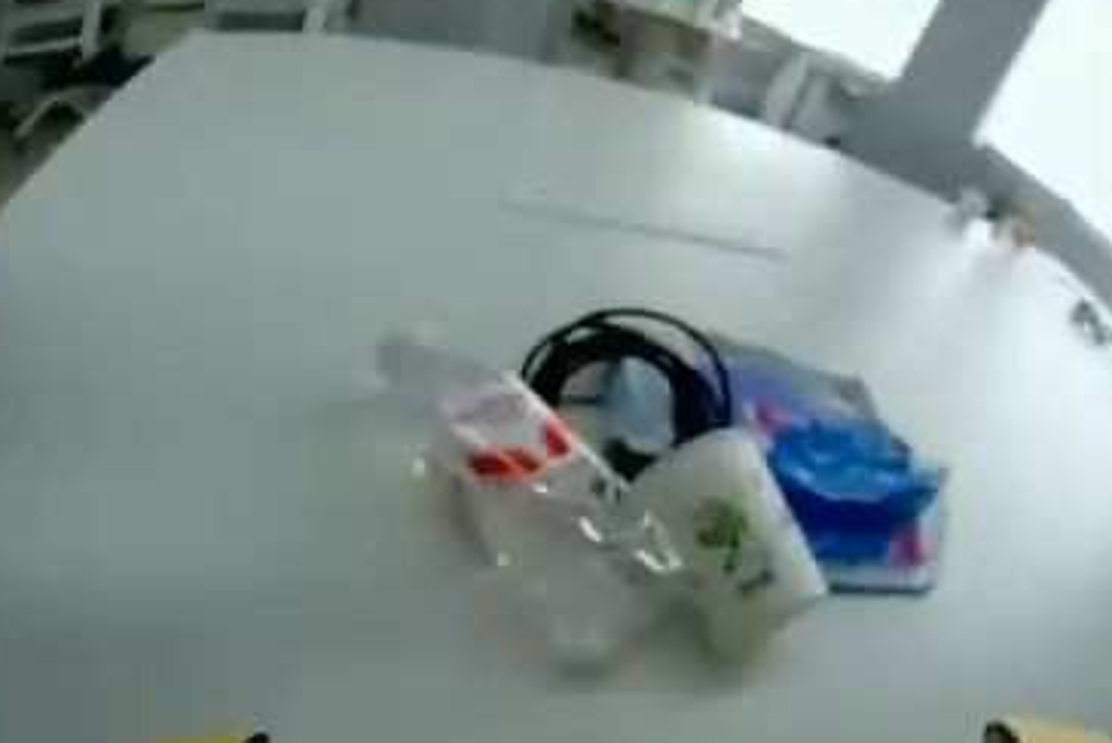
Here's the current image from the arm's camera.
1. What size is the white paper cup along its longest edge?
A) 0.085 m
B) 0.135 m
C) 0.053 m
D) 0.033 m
A
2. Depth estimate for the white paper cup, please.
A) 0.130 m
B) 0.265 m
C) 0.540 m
B
